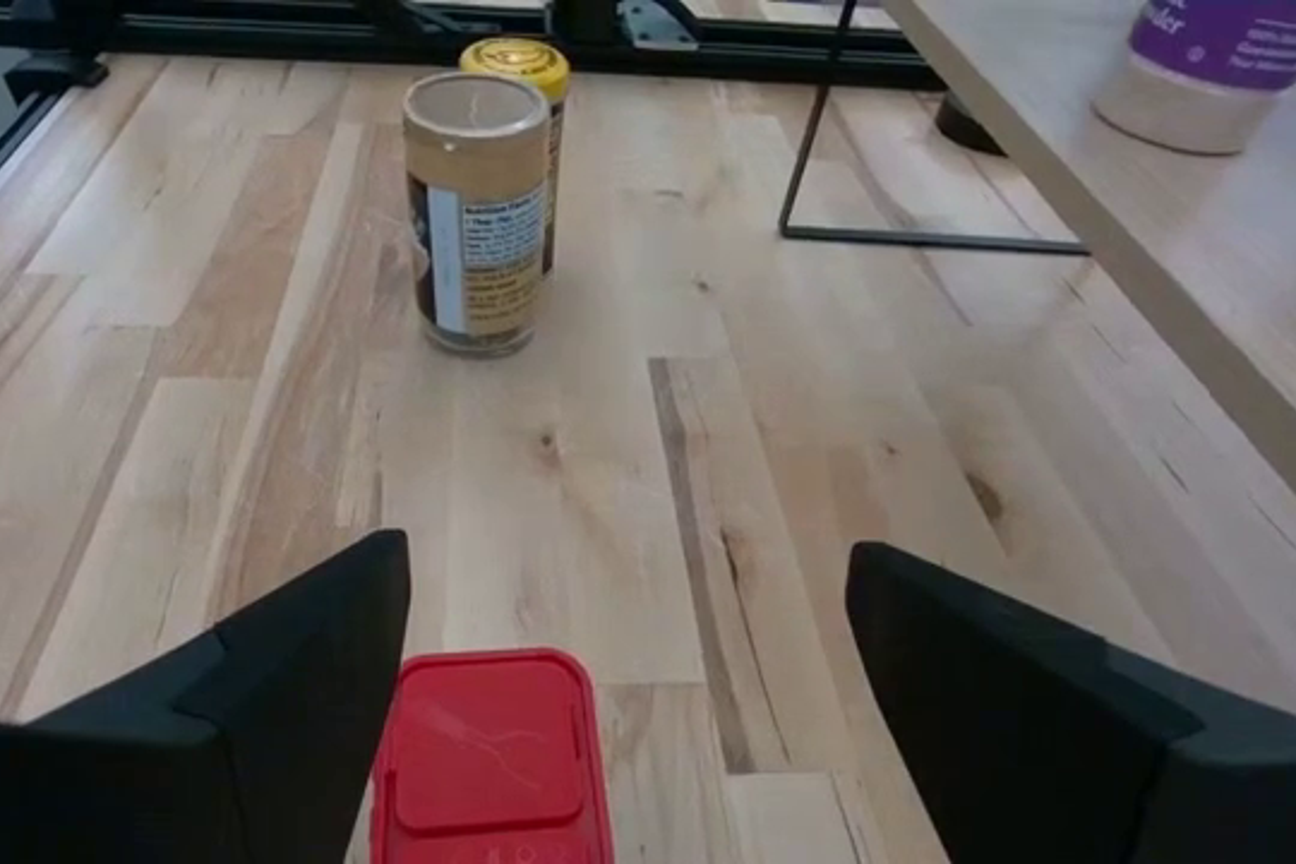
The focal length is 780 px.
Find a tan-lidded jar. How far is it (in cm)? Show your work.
Position in the image: (474, 116)
Edges: (476, 75), (476, 351)
Size in pixels = 351 − 75 = 276 px
Real size ≈ 11.6 cm
Distance from the camera = focal length × real size ÷ size in pixels = 780 × 11.6 ÷ 276 = 32.8 cm
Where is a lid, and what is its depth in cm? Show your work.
Position in the image: (522, 58)
Edges: (473, 45), (568, 79)
Size in pixels = √((568 − 473)² + (79 − 45)²) = 101 px
Real size ≈ 4.6 cm
Distance from the camera = focal length × real size ÷ size in pixels = 780 × 4.6 ÷ 101 = 35.5 cm
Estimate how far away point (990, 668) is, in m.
0.077
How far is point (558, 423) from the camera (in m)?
0.343
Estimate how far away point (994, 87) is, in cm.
26.0
